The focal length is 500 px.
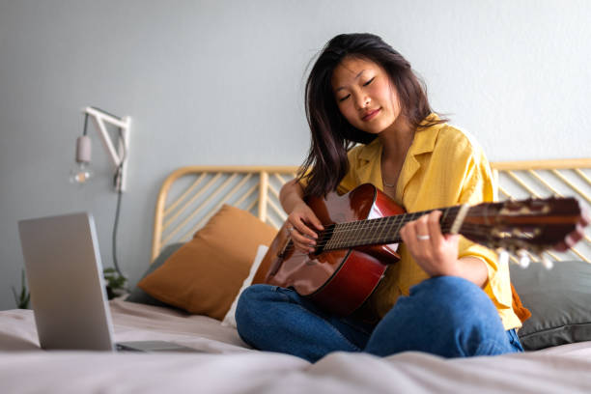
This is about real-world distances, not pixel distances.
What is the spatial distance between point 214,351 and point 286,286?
284 mm

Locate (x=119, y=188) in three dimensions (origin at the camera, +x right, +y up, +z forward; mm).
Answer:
(-842, 39, 2391)

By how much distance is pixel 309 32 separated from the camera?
215 centimetres

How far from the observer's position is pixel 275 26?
221cm

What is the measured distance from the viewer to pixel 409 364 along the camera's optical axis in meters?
0.58

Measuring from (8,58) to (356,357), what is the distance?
9.60 ft

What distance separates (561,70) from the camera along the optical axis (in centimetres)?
175

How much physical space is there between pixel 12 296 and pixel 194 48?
5.13 ft

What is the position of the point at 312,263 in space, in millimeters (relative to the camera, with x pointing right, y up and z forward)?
(38, -149, 1129)

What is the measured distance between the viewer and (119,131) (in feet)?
8.02

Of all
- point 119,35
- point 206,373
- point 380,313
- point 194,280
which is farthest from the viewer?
point 119,35

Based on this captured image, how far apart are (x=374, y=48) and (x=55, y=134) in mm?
2001

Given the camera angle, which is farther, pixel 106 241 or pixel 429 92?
pixel 106 241

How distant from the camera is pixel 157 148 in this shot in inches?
93.7

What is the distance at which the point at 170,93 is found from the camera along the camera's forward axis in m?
2.38

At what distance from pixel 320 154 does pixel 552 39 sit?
105 centimetres

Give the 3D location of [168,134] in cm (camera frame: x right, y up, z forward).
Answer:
(-60, 29, 237)

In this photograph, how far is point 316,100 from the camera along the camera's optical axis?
1309 mm

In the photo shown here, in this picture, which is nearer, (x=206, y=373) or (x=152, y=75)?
(x=206, y=373)

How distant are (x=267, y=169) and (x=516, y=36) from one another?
1077 mm

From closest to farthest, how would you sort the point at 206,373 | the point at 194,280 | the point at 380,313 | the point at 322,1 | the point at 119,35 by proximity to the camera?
the point at 206,373 < the point at 380,313 < the point at 194,280 < the point at 322,1 < the point at 119,35

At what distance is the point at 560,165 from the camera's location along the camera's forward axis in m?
1.70
